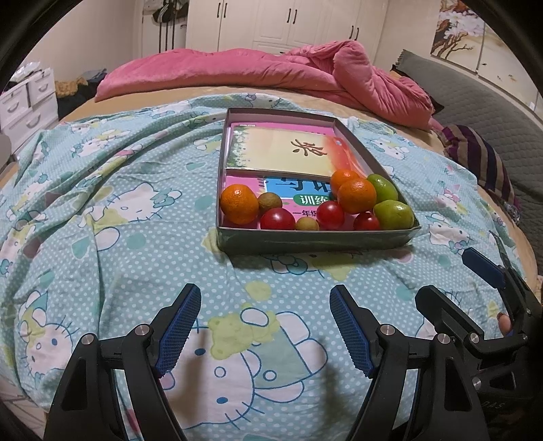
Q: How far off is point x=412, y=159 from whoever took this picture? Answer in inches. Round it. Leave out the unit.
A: 15
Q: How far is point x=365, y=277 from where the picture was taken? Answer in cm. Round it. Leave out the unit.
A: 19
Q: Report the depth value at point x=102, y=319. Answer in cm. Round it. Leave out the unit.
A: 12
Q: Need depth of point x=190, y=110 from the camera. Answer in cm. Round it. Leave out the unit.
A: 35
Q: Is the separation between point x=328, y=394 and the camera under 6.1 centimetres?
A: no
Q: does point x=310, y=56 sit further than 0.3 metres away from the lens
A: yes
